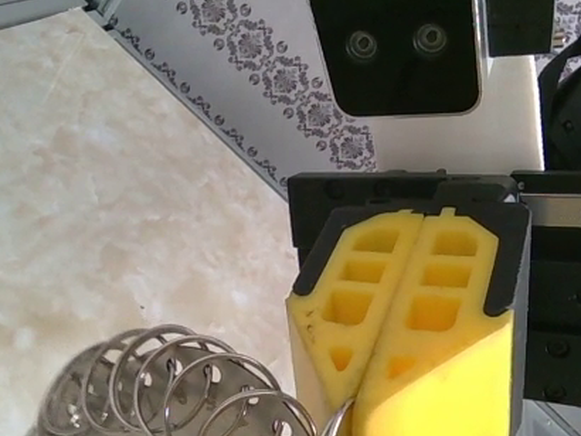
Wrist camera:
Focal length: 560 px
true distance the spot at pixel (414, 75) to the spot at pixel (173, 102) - 544 mm.
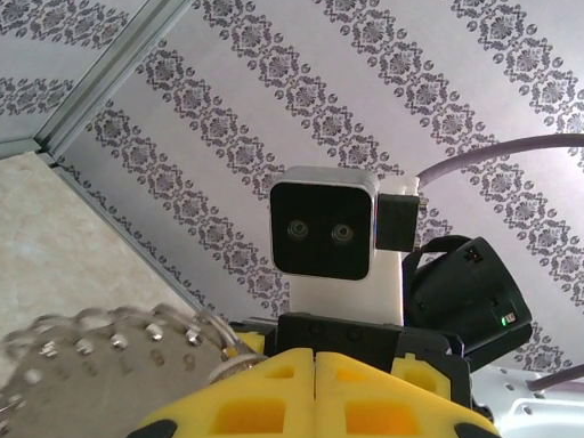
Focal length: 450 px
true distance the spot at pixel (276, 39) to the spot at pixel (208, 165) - 225 mm.
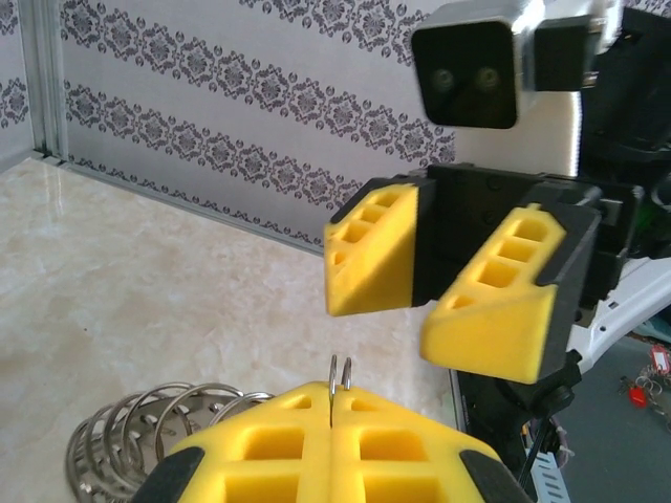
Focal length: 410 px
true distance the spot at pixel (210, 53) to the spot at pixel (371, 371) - 519 mm.
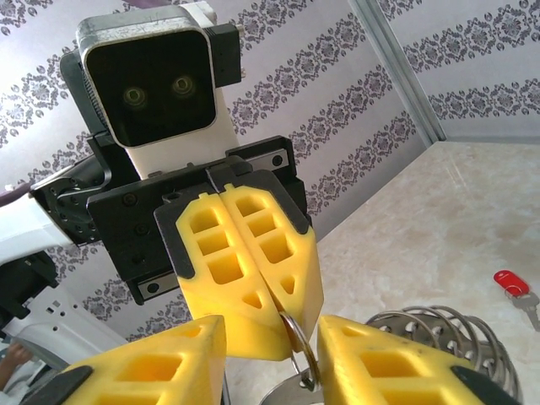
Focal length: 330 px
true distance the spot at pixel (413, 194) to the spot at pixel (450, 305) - 312 mm.
